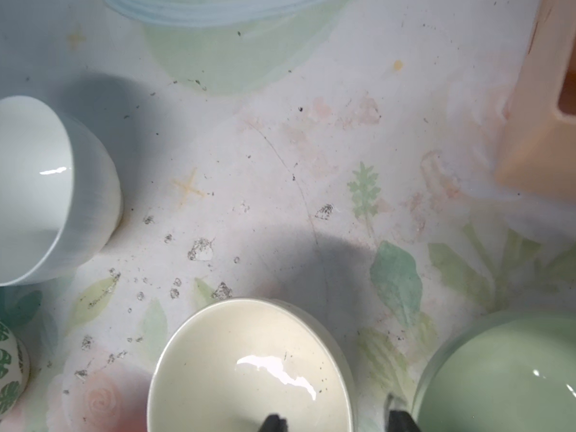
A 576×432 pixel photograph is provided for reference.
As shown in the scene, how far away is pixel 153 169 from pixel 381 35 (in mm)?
203

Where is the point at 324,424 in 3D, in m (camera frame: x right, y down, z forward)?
(0.024, 0.122, 0.194)

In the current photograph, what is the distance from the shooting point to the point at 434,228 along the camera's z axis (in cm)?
20.0

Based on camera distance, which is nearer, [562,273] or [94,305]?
[562,273]

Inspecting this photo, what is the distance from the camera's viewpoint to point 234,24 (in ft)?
0.915

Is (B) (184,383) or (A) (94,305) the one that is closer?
(B) (184,383)

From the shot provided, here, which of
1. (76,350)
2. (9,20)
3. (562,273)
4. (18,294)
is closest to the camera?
(562,273)

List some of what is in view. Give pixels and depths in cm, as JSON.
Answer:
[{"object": "pale green bowl", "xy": [561, 416], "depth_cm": 15.8}, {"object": "cream bowl", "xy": [243, 391], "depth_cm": 22.2}]

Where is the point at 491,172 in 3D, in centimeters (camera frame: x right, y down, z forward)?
(12.9, -2.6, 19.3)

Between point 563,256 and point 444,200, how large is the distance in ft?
0.242

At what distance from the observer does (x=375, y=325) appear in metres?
0.204

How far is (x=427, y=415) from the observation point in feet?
0.455

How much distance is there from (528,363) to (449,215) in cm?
9.2

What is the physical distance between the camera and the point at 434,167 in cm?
20.6

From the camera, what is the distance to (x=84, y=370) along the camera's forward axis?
0.282m

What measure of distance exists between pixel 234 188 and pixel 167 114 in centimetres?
8.9

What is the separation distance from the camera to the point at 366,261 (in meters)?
0.213

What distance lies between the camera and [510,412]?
0.168m
